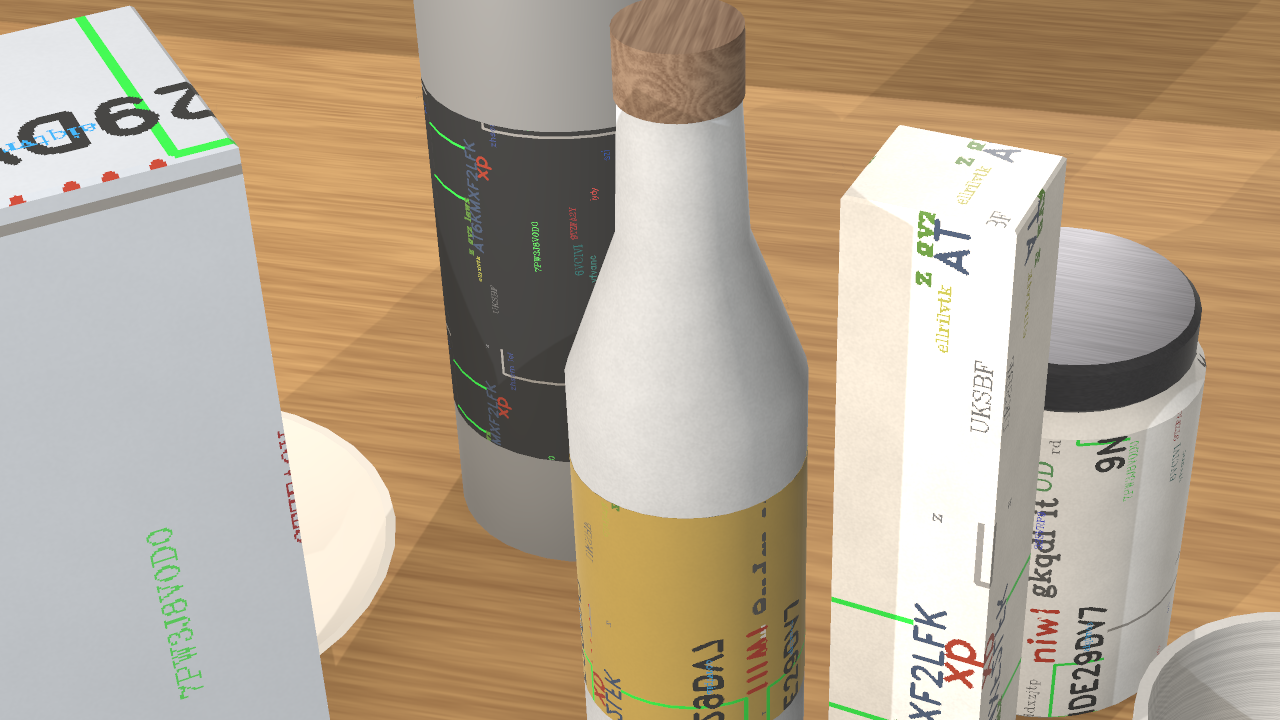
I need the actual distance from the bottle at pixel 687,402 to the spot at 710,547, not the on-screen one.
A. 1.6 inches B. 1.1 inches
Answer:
A.
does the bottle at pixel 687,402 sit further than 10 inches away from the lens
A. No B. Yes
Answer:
B.
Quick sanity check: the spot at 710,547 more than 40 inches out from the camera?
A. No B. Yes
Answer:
A.
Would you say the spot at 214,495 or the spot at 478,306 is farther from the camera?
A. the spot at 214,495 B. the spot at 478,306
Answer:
B.
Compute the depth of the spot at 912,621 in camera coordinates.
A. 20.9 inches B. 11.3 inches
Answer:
A.
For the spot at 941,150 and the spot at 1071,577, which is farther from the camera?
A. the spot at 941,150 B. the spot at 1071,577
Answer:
B.
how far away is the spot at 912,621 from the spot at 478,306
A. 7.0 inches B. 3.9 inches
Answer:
A.
